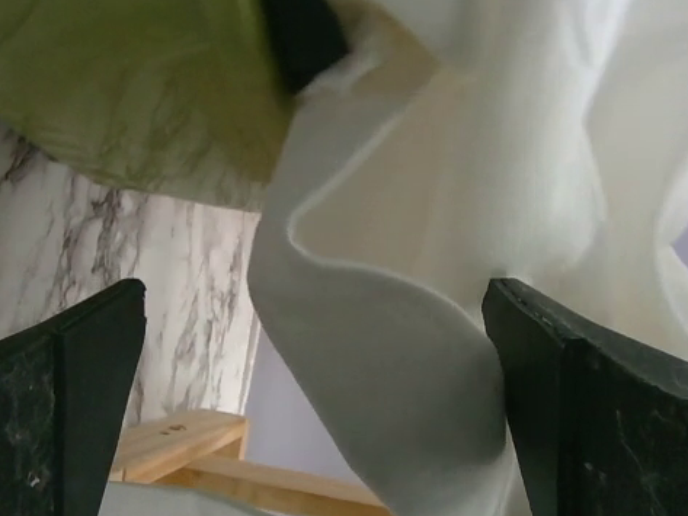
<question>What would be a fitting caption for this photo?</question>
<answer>A robot gripper up close to a loosely draped pale cloth.</answer>
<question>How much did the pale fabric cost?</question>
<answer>I can't tell its price from the photo.</answer>
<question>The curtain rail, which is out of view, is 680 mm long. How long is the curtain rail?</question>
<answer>The curtain rail is 680 mm long.</answer>
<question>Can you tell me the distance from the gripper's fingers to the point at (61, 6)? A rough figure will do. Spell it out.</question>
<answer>Four inches</answer>
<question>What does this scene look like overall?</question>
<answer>Two dark gripper jaws reach in from the lower left and right, with pale, folded fabric filling much of the middle and right. A green, cloth-like item is at the upper left, in front of a marble-patterned surface. Part of a light wooden frame shows near the bottom.</answer>
